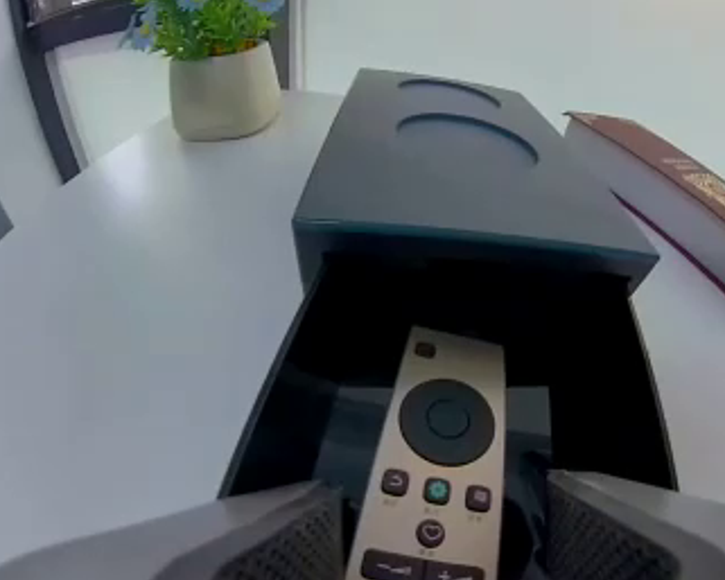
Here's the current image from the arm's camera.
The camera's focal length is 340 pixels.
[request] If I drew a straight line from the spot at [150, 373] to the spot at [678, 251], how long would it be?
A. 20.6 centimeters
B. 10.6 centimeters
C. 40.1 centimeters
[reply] C
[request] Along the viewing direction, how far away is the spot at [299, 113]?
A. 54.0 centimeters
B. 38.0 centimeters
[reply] B
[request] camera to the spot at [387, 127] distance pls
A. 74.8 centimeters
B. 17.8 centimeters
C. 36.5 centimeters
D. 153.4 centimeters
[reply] B
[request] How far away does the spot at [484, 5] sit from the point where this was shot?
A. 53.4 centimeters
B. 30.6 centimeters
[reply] A
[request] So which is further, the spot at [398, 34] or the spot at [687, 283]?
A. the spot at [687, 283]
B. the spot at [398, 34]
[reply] B
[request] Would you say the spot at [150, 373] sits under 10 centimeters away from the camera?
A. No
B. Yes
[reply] A
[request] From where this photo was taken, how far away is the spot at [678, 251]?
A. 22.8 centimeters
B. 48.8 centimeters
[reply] A
